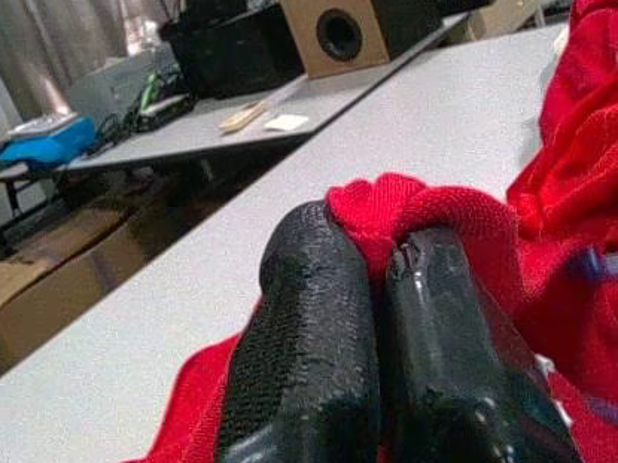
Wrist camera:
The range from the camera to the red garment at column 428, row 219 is 8 cm.
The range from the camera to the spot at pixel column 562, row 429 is 6 cm.
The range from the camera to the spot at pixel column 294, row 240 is 8 cm.
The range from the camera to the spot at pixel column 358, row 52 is 122 cm.
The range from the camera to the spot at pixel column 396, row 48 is 120 cm.
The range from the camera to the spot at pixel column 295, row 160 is 85 cm.
